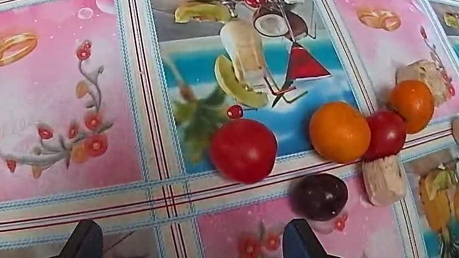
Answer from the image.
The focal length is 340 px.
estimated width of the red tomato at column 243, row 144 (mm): 32
